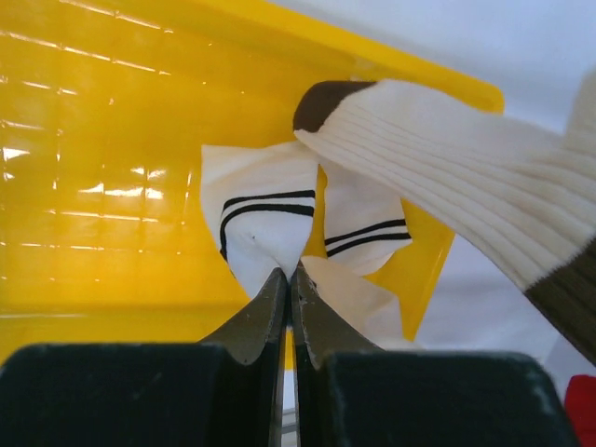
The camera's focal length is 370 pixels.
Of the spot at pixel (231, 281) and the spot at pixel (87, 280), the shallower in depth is the spot at pixel (87, 280).
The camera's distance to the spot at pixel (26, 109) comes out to 21.3 centimeters.
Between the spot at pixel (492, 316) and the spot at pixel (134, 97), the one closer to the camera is the spot at pixel (134, 97).
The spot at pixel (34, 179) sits 22.9 centimeters from the camera.
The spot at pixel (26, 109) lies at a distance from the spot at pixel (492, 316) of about 52.5 centimeters.
